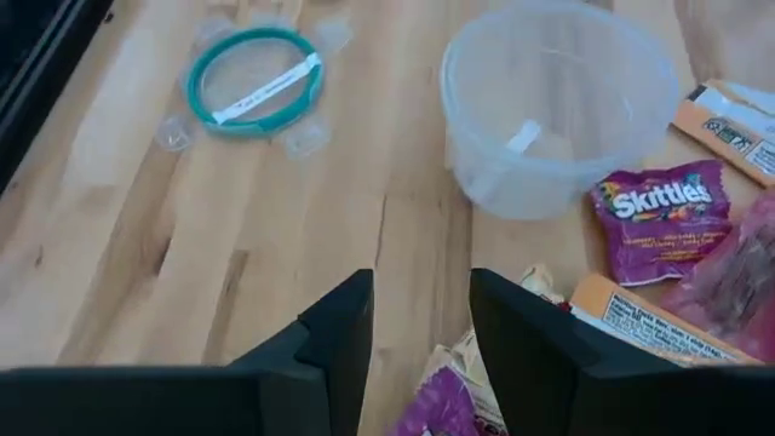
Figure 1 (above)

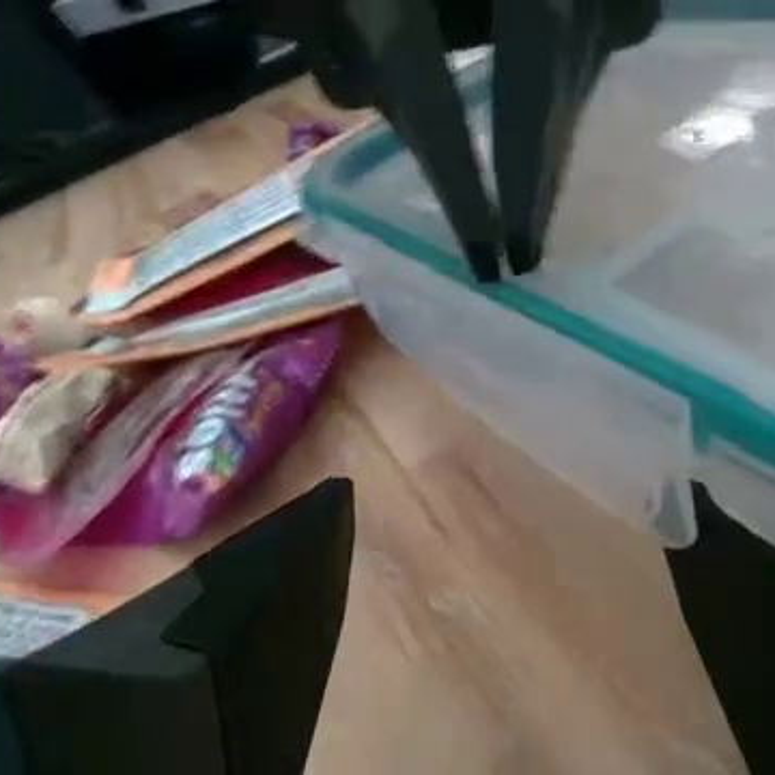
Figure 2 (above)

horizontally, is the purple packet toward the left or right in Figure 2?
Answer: left
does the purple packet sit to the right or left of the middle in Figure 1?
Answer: right
